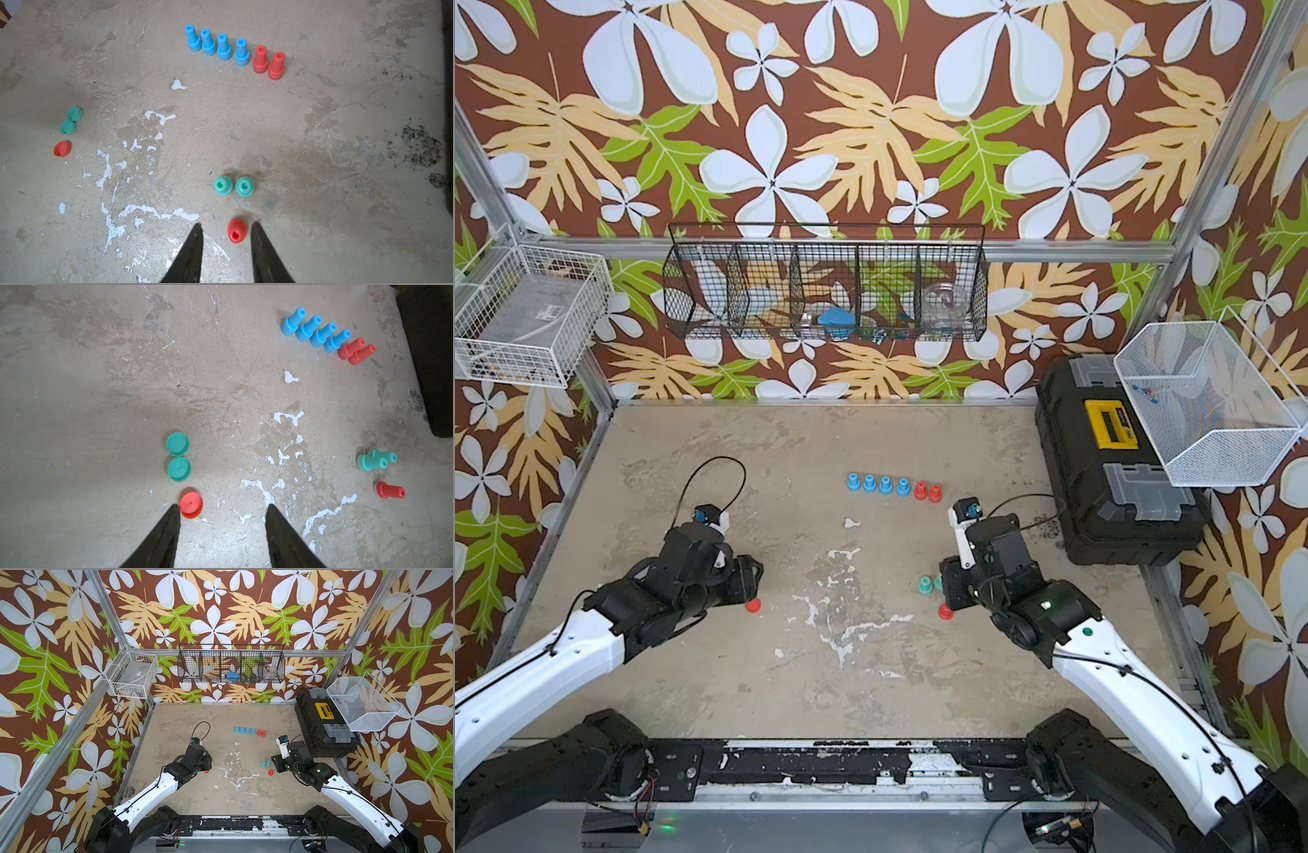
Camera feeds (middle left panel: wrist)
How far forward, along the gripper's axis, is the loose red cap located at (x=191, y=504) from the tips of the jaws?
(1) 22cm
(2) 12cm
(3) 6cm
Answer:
3
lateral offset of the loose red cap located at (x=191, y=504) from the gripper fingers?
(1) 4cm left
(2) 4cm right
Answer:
1
